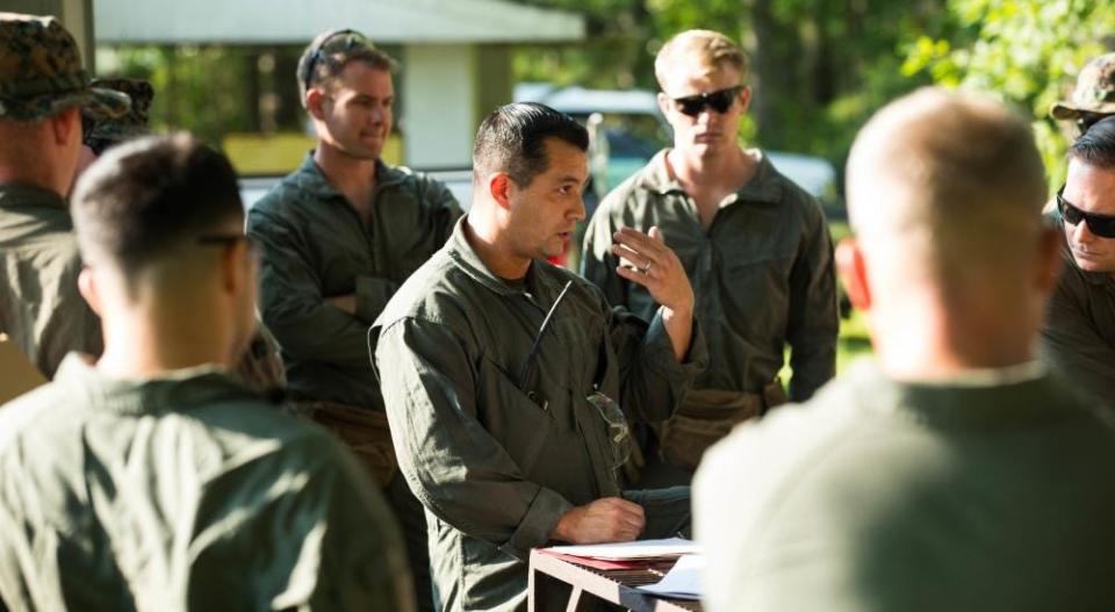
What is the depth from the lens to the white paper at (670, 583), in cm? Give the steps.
Edges: (637, 589), (702, 589)
True size across the view ≈ 15.3 cm
Size in pixels = 702 − 637 = 65 px
Focal length ≈ 3110 px
Depth = focal length × true size / size in pixels = 3110 × 15.3 / 65 = 732.0 cm
